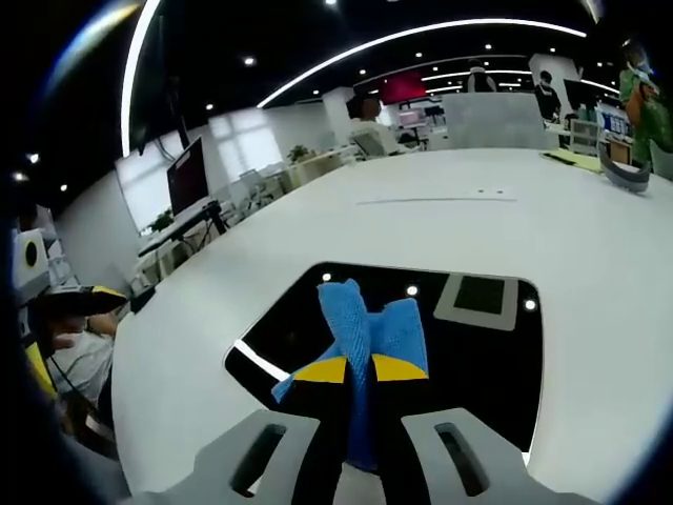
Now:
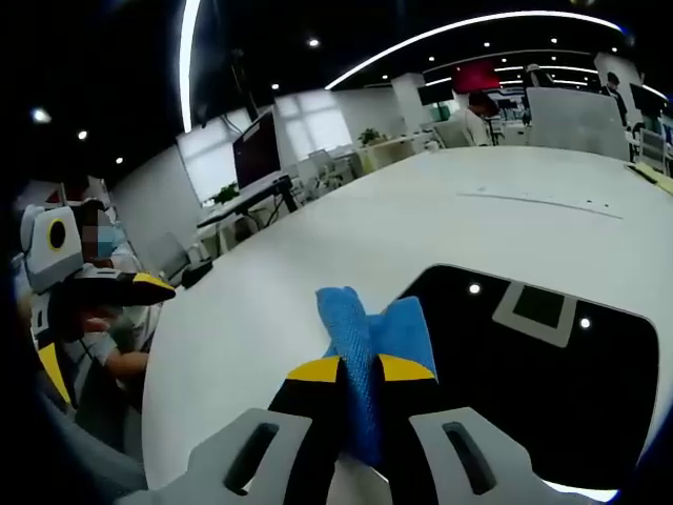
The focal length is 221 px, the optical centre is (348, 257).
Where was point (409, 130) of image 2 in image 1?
[338, 144]
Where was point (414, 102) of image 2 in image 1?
[343, 116]
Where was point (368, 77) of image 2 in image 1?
[299, 93]
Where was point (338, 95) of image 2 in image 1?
[269, 113]
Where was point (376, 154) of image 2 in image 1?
[305, 170]
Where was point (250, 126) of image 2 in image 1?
[182, 154]
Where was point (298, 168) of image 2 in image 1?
[229, 190]
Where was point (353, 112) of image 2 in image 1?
[284, 129]
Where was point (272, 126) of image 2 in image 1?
[201, 154]
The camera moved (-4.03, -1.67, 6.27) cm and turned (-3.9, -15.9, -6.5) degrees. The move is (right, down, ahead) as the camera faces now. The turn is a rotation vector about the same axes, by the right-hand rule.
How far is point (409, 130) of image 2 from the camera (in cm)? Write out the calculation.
Match in image 1: (338, 144)
Lens distortion: too large to triangulate
Depth by eye ≈ 479.0 cm
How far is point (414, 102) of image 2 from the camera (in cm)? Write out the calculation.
Match in image 1: (343, 116)
Lens distortion: too large to triangulate
Depth by eye ≈ 421.3 cm
